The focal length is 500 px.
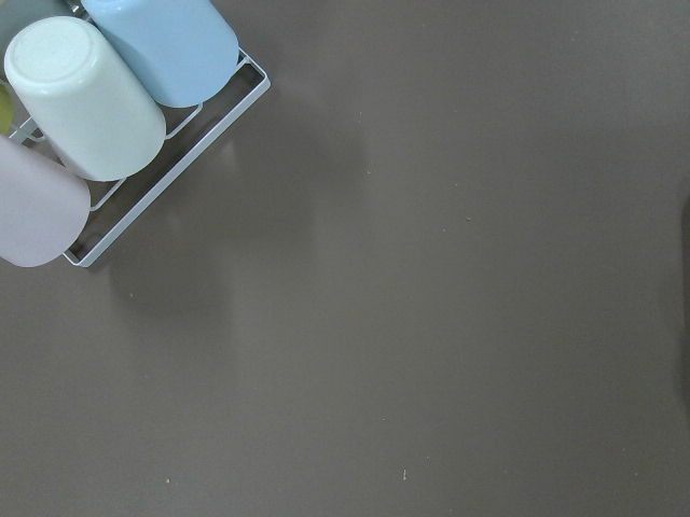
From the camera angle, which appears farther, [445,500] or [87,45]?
[445,500]

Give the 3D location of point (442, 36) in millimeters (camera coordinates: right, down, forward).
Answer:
(83, -193, 429)

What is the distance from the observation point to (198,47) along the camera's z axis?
0.318m

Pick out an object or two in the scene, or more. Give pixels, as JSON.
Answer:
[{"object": "wire rack", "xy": [179, 170]}]

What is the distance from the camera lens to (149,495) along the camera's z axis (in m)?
0.398

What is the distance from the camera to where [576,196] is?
15.90 inches

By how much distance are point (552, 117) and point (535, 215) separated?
0.276 feet

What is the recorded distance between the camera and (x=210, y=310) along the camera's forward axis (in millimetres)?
414

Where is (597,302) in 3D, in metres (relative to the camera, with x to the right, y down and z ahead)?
(0.197, 0.032, 0.392)

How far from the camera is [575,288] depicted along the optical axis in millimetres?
395

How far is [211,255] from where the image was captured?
16.54 inches

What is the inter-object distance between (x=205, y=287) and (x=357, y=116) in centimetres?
19.2

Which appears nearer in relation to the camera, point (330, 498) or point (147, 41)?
point (147, 41)

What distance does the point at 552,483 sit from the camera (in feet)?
1.240

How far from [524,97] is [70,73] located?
33.4 centimetres

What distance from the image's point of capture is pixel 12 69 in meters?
0.275

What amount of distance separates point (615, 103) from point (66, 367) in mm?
504

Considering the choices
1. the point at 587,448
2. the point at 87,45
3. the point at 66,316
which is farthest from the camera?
the point at 66,316
